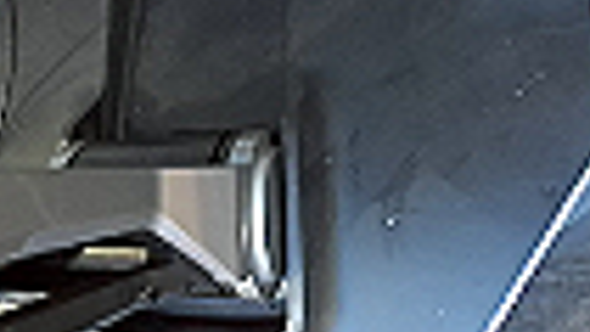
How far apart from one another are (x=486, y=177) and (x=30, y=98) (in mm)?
437

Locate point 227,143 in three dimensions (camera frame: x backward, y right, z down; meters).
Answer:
(-0.355, -0.050, -0.016)

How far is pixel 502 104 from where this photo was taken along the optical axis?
1.252 feet

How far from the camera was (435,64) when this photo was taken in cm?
39.6

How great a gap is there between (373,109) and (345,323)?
6.68 inches

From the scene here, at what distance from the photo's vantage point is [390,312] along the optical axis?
38.2cm

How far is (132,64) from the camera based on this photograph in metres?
0.492

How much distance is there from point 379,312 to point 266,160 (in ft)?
0.479

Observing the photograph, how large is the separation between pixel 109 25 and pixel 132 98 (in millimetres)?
78

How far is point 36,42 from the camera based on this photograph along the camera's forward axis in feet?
1.625

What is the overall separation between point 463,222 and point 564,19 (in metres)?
0.168

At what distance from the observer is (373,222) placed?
39.2 cm

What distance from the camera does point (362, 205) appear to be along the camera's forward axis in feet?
1.298

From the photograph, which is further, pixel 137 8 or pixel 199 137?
pixel 137 8

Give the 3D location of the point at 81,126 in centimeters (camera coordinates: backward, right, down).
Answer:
(-46.2, -20.9, -3.8)

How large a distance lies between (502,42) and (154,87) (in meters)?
0.316

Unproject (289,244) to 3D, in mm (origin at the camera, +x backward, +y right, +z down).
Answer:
(-383, -5, 61)

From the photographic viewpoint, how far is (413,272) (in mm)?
382

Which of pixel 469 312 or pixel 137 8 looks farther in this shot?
pixel 137 8

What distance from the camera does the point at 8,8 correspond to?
0.506m
